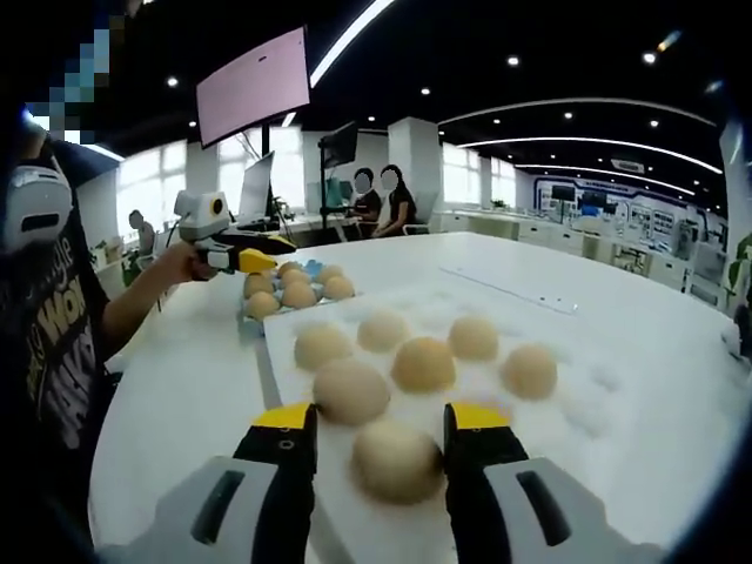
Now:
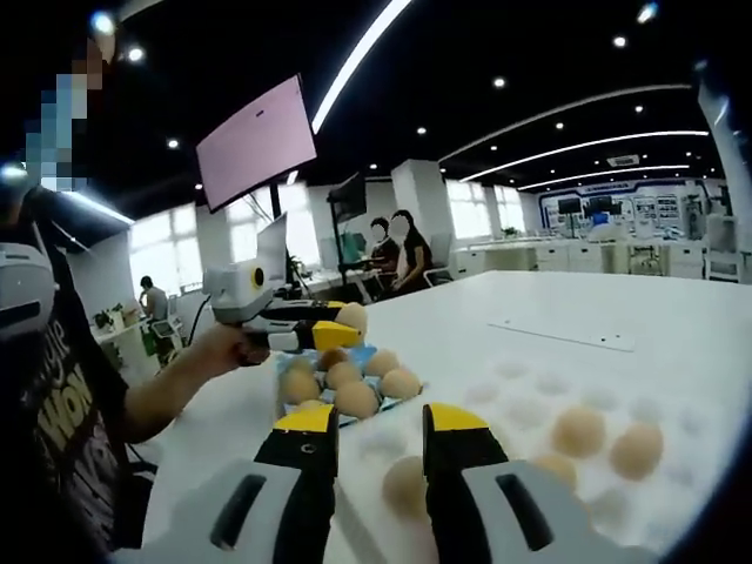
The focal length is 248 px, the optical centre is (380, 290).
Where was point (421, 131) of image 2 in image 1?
[425, 91]
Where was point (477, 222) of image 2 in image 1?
[467, 189]
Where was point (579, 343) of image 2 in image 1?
[518, 296]
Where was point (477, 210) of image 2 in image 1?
[470, 178]
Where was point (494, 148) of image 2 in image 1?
[497, 122]
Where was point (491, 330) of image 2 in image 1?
[440, 273]
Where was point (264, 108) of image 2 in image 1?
[267, 54]
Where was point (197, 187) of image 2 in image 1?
[191, 124]
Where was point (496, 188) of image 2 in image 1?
[493, 160]
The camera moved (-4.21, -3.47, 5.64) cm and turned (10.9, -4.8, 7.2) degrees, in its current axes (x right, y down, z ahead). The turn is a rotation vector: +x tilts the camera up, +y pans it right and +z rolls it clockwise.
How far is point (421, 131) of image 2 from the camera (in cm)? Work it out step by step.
In image 1: (425, 91)
Lens distortion: too large to triangulate
Depth by eye ≈ 317.3 cm
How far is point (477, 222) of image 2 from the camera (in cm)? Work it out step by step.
In image 1: (467, 189)
Lens distortion: too large to triangulate
Depth by eye ≈ 548.3 cm
